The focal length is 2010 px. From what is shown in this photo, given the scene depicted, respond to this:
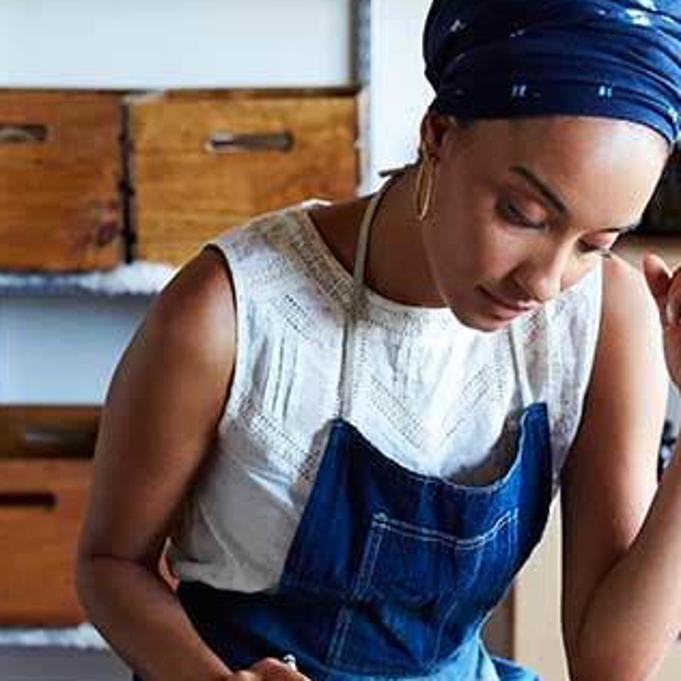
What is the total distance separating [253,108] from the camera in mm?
3146

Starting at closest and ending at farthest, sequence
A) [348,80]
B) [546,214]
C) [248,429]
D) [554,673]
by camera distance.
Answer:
[546,214]
[248,429]
[554,673]
[348,80]

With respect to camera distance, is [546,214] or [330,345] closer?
[546,214]

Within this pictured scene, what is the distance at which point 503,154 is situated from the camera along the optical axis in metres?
1.63

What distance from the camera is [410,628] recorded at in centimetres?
198

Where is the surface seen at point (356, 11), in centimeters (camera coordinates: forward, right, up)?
(359, 3, 58)

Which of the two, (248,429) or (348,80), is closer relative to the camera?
(248,429)

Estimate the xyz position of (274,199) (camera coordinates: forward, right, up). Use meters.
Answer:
(3.15, -0.10, 0.22)

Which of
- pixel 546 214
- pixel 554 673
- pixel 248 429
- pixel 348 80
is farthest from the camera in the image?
pixel 348 80

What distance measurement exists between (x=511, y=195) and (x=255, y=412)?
40 cm

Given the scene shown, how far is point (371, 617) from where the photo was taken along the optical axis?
197 cm

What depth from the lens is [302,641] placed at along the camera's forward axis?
6.49 ft

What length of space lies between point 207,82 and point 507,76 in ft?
6.79

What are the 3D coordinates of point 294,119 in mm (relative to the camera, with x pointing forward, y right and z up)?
(3142, -71, 341)

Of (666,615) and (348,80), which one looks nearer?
(666,615)

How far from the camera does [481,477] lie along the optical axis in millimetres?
1953

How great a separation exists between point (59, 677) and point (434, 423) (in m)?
1.92

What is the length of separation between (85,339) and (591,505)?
188 centimetres

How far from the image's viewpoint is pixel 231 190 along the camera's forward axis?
3156 millimetres

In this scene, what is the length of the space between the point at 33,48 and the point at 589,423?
6.29 feet

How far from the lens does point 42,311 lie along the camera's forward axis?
146 inches

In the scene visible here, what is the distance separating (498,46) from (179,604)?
61 centimetres

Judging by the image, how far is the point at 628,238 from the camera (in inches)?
128
